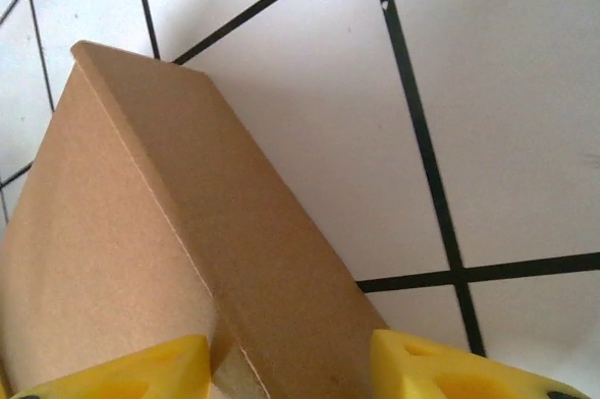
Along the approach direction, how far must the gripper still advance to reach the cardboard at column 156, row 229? Approximately 0.020 meters
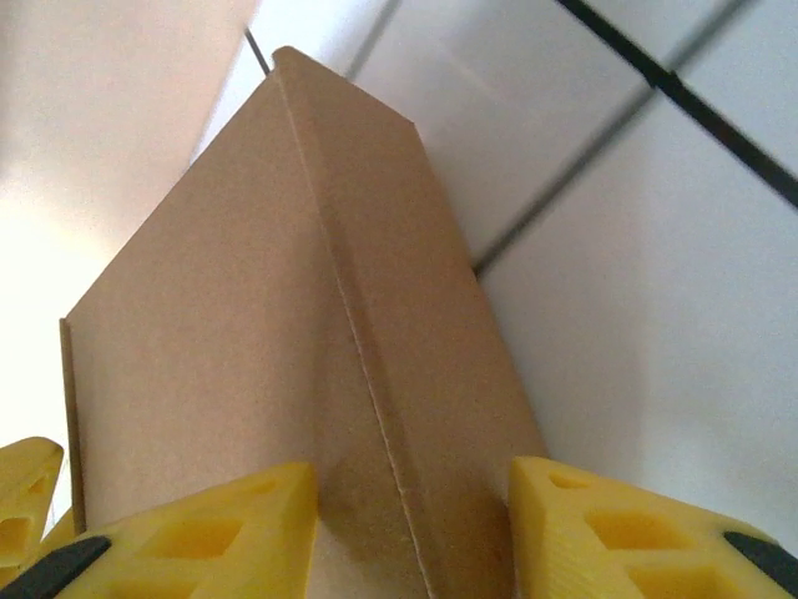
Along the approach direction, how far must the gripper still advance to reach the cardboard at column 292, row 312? Approximately 0.024 meters
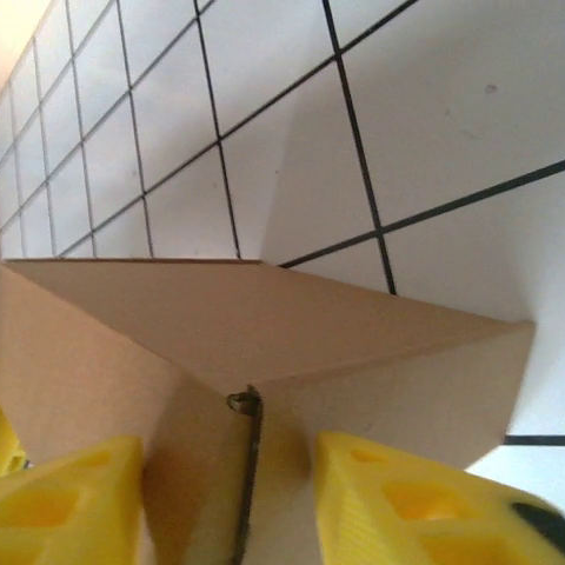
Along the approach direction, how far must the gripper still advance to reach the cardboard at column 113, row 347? Approximately 0.025 meters
